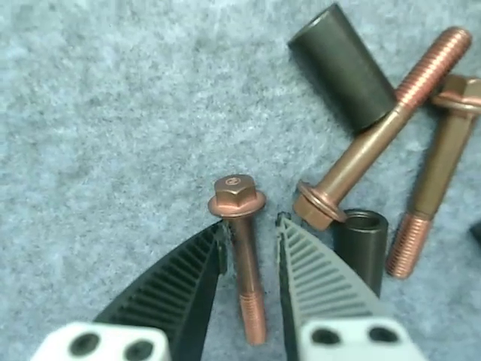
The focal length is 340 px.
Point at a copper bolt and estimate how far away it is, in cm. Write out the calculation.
Location: (316, 203)
Edges: (304, 219), (470, 45)
Apparent span = √((470 − 304)² + (219 − 45)²) = 240 px
Physical span ≈ 7.4 cm
Distance = focal length × physical span ÷ apparent span = 340 × 7.4 ÷ 240 = 10.5 cm
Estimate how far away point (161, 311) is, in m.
0.086
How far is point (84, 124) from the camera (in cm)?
12.3
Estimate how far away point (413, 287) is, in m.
0.137
